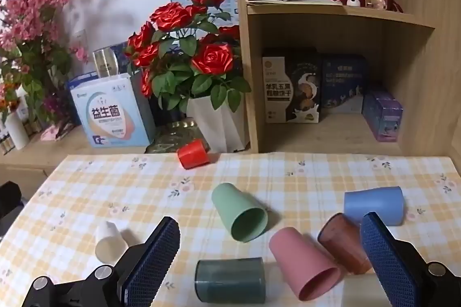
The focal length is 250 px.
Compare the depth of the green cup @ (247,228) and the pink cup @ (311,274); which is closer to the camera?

The pink cup

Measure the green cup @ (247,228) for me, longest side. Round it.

11 centimeters

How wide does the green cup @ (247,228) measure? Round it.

7 centimeters

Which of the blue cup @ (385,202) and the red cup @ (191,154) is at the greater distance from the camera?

The red cup

